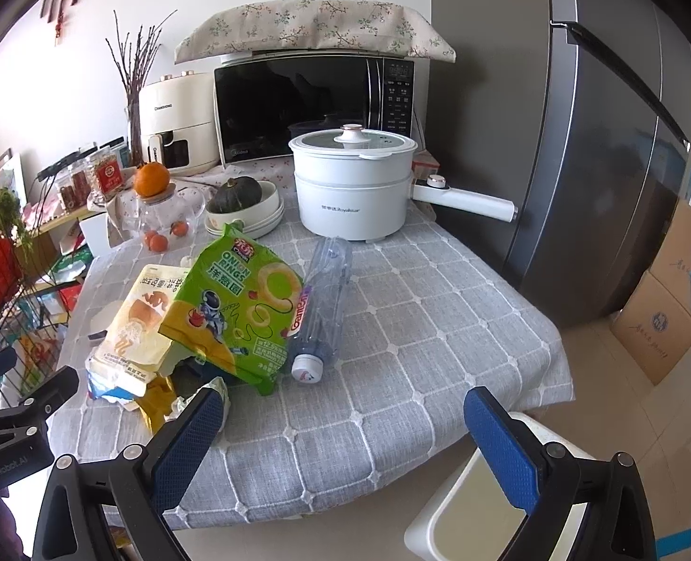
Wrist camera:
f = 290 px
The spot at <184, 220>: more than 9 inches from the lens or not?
yes

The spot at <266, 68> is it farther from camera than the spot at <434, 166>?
no

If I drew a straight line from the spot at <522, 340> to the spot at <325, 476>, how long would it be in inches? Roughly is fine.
12 inches

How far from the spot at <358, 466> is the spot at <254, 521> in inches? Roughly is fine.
5 inches

